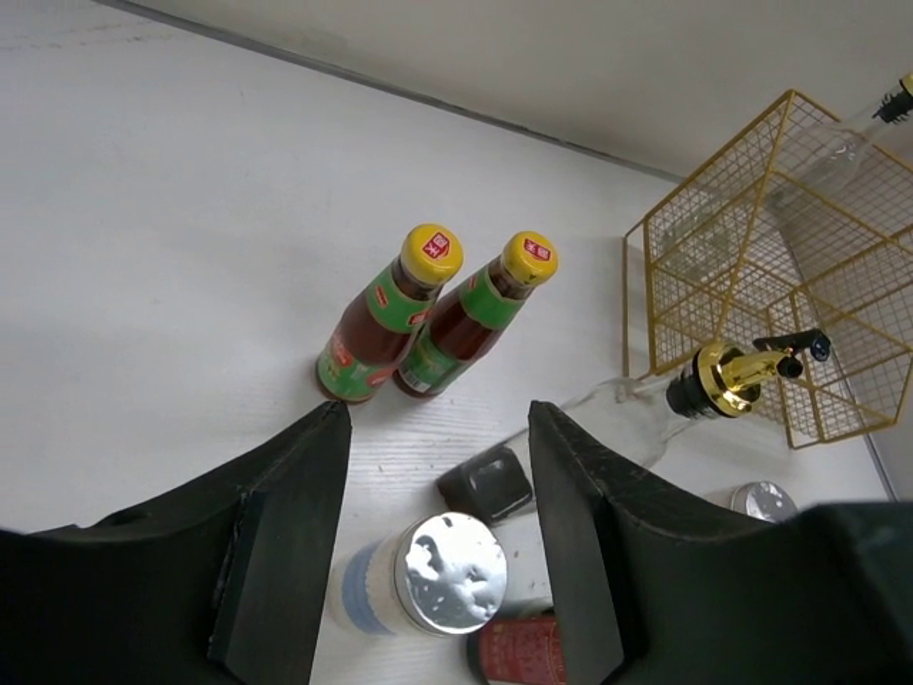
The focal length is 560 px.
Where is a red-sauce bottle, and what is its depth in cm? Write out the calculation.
Position in the image: (373, 336)
Edges: (360, 295), (416, 330)
Size in the image = √((416 - 360)² + (330 - 295)²) = 66 px
True size ≈ 4.2 cm
Distance from the camera = focal length · true size / size in the image = 560 · 4.2 / 66 = 35.6 cm
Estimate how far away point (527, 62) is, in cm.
63.2
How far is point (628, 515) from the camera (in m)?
0.071
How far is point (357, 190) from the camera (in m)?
0.537
